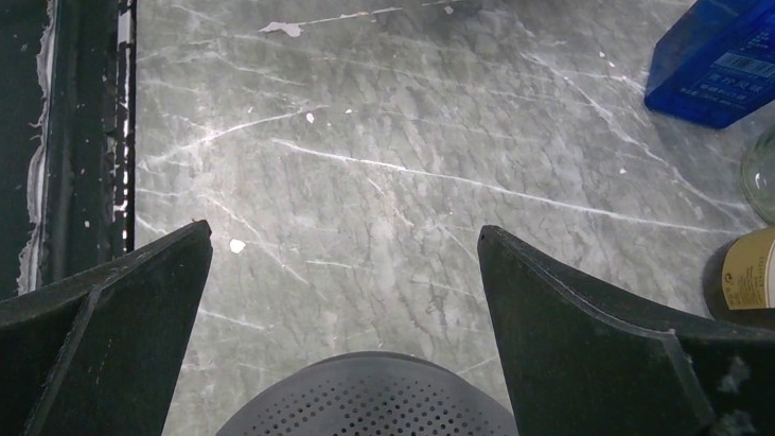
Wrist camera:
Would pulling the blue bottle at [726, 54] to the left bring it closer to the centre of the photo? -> yes
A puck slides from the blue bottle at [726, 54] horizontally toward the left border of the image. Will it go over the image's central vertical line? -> yes
